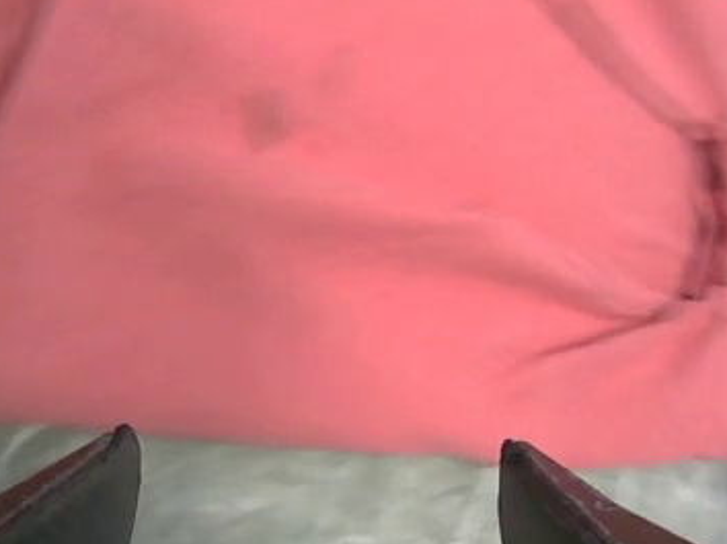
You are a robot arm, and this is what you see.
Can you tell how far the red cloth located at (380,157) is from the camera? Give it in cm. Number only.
28.8
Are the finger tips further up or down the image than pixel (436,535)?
up
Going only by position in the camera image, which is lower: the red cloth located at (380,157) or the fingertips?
the fingertips
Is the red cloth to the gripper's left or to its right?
right
